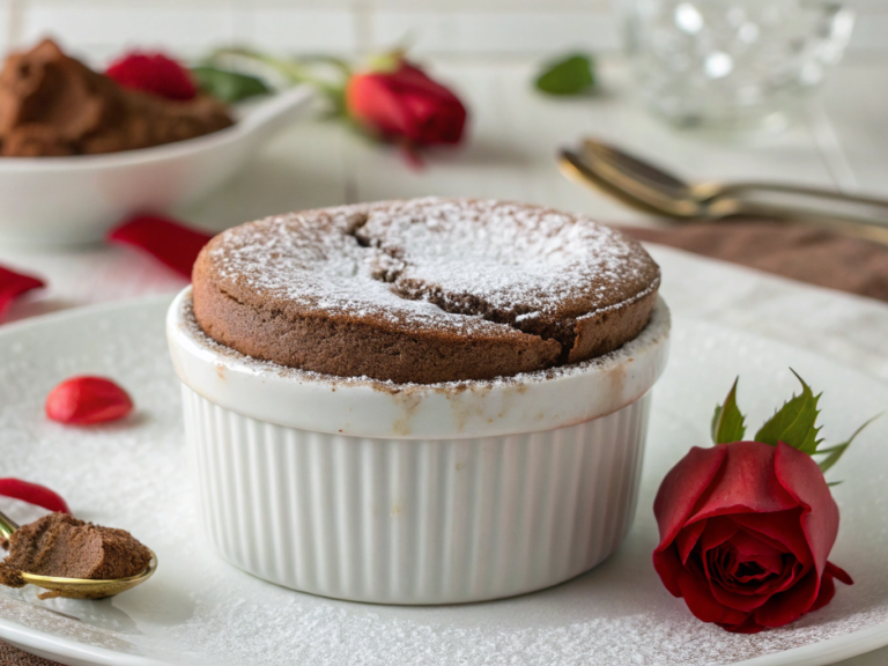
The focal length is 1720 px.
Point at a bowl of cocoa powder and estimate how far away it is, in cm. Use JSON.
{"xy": [53, 145], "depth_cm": 51.8}
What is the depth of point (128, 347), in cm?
43.0
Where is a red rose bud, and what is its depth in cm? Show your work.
Position in the image: (747, 534)
Edges: (695, 446), (797, 618)
Size in pixels = √((797 − 695)² + (618 − 446)²) = 200 px
Real size ≈ 3.7 cm
Distance = focal length × real size / size in pixels = 1720 × 3.7 / 200 = 31.8 cm
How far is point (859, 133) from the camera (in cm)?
69.3
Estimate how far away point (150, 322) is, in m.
0.43
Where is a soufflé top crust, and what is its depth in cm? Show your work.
Position in the image: (422, 290)
Edges: (195, 290), (657, 287)
Size in pixels = √((657 − 195)² + (290 − 287)²) = 462 px
Real size ≈ 9.0 cm
Distance = focal length × real size / size in pixels = 1720 × 9.0 / 462 = 33.5 cm
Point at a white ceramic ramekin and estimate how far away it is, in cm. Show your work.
Position in the image: (415, 470)
Edges: (199, 466), (639, 473)
Size in pixels = √((639 − 199)² + (473 − 466)²) = 440 px
Real size ≈ 8.5 cm
Distance = focal length × real size / size in pixels = 1720 × 8.5 / 440 = 33.2 cm
